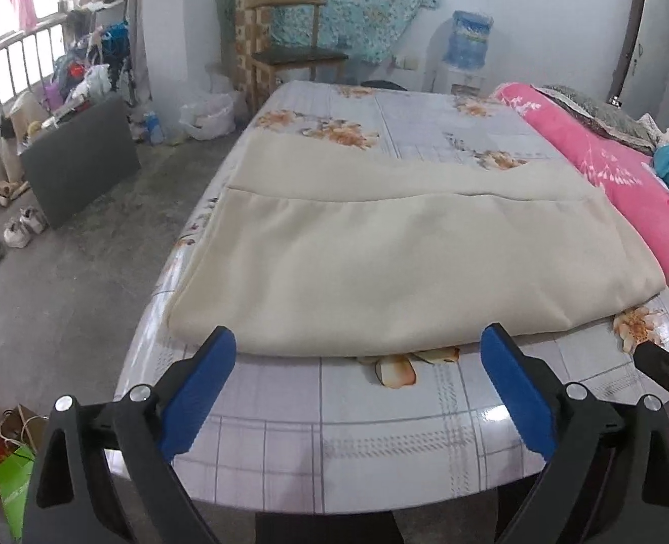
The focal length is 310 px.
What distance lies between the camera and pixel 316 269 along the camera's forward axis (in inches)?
9.31

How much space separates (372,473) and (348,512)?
0.099ft

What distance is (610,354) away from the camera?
0.661ft

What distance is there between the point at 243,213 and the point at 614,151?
81.9 centimetres

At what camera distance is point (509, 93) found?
725 millimetres

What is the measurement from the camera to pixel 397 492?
0.504ft

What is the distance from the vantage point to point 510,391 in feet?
0.276

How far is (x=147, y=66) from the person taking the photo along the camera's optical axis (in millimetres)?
1246

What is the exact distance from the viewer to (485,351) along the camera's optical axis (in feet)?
0.350

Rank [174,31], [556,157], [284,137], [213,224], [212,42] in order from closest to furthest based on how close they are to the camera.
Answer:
[213,224] → [284,137] → [556,157] → [174,31] → [212,42]

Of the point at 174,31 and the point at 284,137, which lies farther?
the point at 174,31

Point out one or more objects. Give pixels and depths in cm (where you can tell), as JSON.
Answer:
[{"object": "table", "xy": [382, 433], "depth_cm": 17.9}, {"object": "wooden chair", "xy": [296, 53], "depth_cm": 128.7}, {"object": "large cream garment", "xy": [397, 256], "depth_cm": 23.3}, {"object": "grey board", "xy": [78, 159]}]

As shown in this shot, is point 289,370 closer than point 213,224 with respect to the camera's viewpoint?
Yes

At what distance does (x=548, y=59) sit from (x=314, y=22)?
1714mm

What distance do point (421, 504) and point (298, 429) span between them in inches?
3.64

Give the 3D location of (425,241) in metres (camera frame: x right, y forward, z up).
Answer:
(0.071, 0.237, 0.024)

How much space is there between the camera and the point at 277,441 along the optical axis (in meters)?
0.174

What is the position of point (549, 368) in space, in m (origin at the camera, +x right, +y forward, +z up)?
(0.064, 0.076, -0.031)
